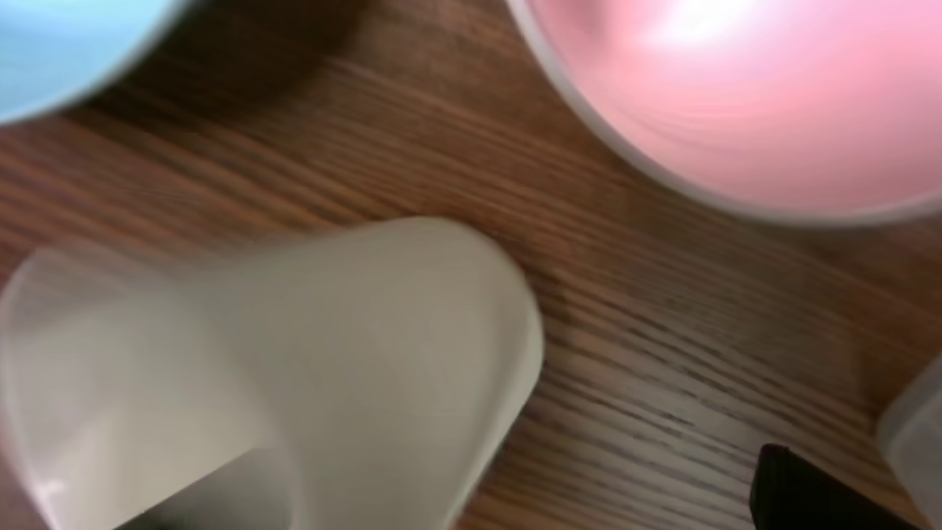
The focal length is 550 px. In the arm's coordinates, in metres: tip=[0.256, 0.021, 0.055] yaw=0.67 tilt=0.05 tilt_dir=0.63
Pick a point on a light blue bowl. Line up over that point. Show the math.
Light blue bowl: pixel (73, 21)
Spot straight below the gripper: (511, 292)
Error right in the image ≈ -0.088 m
Error up in the image ≈ 0.069 m
Image right, in the arm's axes = (cos(yaw), sin(yaw)) = (cos(0.67), sin(0.67)) = (0.784, 0.621)
Image up, in the arm's axes = (-sin(yaw), cos(yaw)) = (-0.621, 0.784)
Move = error right × image right + error up × image up = -0.088 × (0.784, 0.621) + 0.069 × (-0.621, 0.784) = (-0.112, -0.001) m
Goal = tip + move = (0.256, 0.021) + (-0.112, -0.001) = (0.144, 0.020) m
Length of the move = √((-0.112)² + (-0.001)²) = 0.112 m
Already lined up (within 0.02 m)? 0.112 ≥ 0.02, so no
